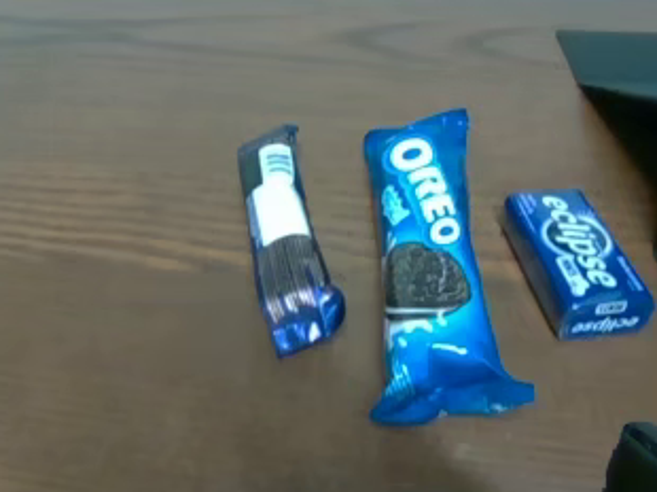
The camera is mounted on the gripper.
Operator: What's the minimum gripper opening that fits around the small blue Eclipse box at 583,278? Answer in a sentence.
Robot: To fit around the small blue Eclipse box at 583,278, the fingers should spread 4.1 centimetres.
Operator: In this picture, how far from the camera is the small blue Eclipse box at 583,278? Answer in a sentence.
Robot: The small blue Eclipse box at 583,278 is at a depth of 29.3 centimetres.
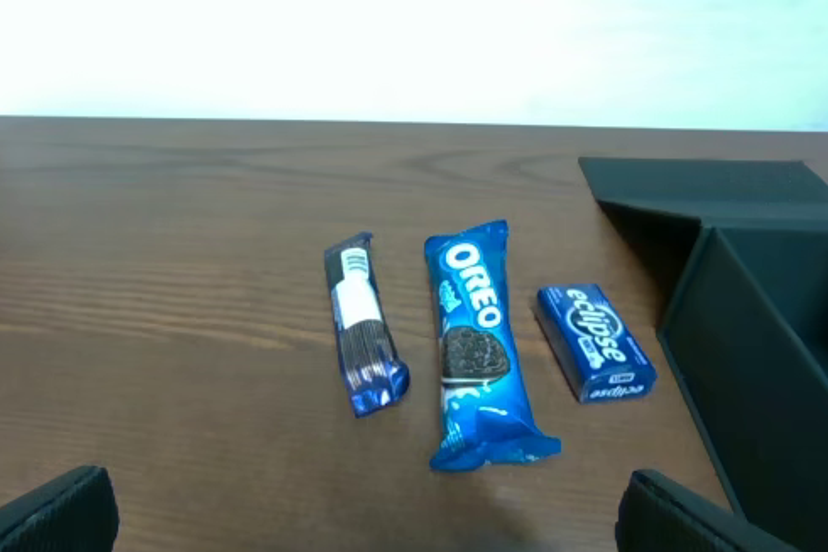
Operator: In this picture, how far from the camera is the small blue Eclipse box at 607,368? Answer in a sentence.
Robot: The small blue Eclipse box at 607,368 is at a depth of 28.6 centimetres.
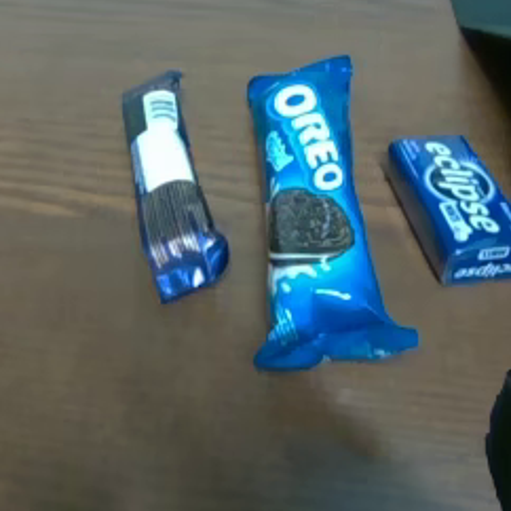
Operator: In this picture, how far from the camera is the small blue Eclipse box at 476,241? Answer in a sentence.
Robot: The small blue Eclipse box at 476,241 is at a depth of 28.5 centimetres.
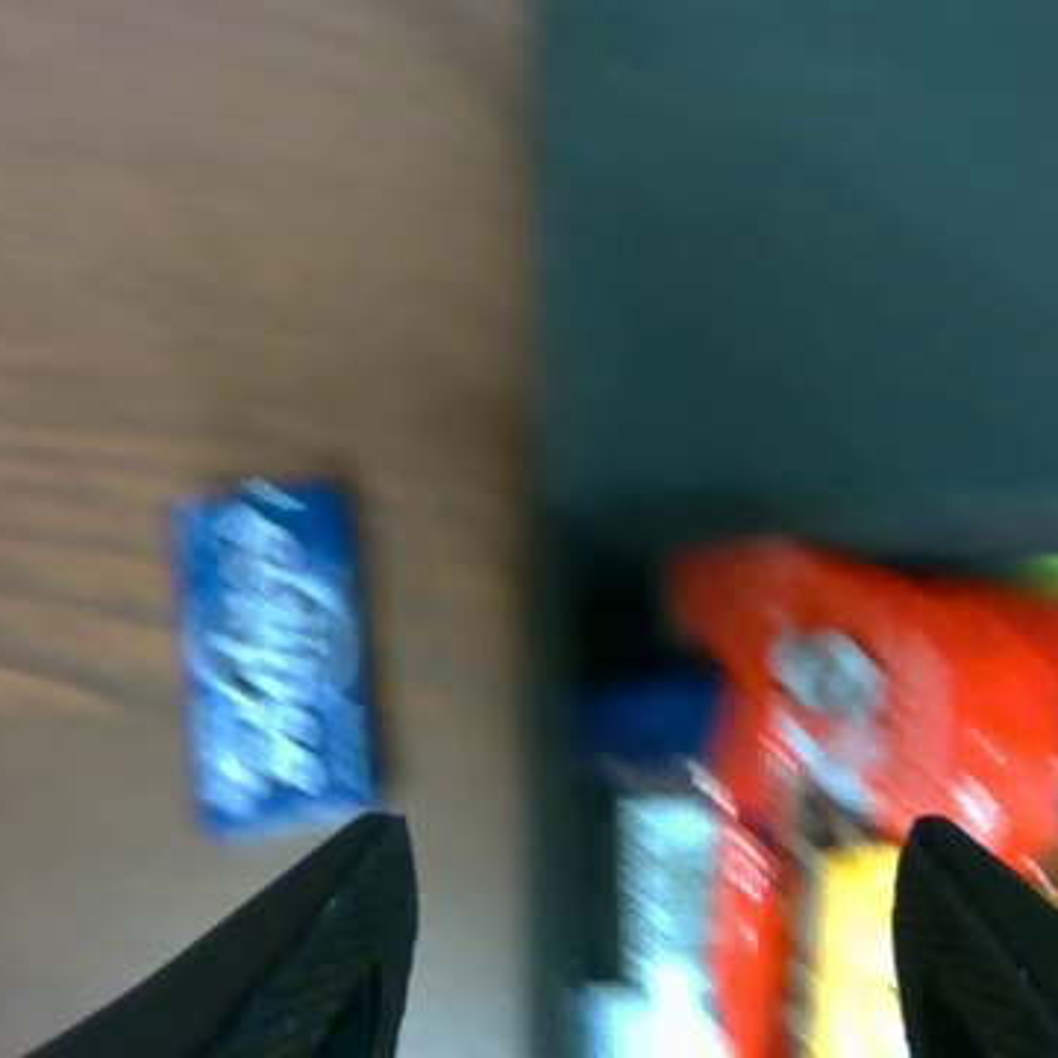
Operator: In this picture, how far from the camera is the small blue Eclipse box at 277,671? Answer in a sentence.
Robot: The small blue Eclipse box at 277,671 is at a depth of 21.1 centimetres.
